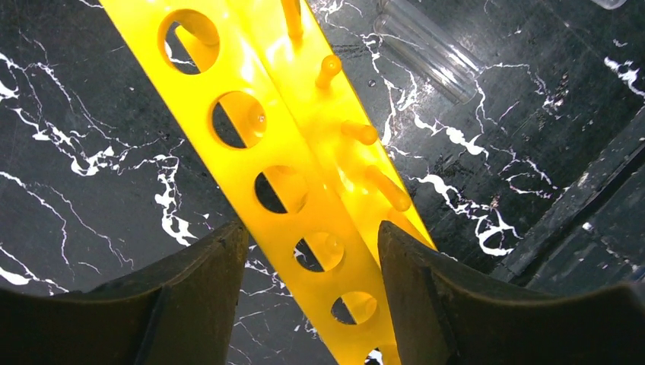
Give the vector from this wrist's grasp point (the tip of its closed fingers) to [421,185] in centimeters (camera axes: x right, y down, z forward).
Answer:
(7.5, -1.8, 7.6)

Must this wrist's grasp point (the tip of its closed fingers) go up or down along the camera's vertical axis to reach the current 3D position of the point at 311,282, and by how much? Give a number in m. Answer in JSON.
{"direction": "down", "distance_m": 0.023}

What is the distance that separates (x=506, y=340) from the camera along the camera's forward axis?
0.171ft

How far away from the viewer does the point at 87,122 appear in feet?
0.683

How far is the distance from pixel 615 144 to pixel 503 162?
0.081 meters

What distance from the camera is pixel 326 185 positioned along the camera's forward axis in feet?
0.423

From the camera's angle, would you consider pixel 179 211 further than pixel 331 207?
Yes

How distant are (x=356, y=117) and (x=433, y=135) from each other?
0.089 meters

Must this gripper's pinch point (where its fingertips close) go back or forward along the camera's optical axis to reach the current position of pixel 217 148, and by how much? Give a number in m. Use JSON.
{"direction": "back", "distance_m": 0.027}

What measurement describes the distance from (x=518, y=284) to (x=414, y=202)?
0.109 meters

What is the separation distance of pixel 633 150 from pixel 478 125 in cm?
11.7

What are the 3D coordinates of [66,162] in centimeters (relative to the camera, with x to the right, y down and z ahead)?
(-16.4, -1.5, 21.4)

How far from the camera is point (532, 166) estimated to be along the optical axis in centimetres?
22.5

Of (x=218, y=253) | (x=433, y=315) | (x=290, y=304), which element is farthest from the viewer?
(x=290, y=304)

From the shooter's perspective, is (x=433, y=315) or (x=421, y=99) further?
(x=421, y=99)

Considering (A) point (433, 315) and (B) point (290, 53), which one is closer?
(A) point (433, 315)

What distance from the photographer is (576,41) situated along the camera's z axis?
0.676ft

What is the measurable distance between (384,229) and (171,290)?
86 mm

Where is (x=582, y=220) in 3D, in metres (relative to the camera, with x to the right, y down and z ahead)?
(0.196, 0.025, 0.240)

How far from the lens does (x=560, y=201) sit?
23.3 cm

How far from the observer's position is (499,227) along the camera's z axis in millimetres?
235

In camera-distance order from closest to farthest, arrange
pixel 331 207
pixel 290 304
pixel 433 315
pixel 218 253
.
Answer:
pixel 433 315 → pixel 218 253 → pixel 331 207 → pixel 290 304

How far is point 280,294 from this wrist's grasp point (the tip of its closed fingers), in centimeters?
11.4

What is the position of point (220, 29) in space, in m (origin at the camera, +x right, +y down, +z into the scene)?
(-0.034, -0.055, 0.114)

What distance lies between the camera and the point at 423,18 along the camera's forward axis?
200 millimetres

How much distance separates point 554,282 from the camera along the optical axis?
0.819ft

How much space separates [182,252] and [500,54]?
21.6cm
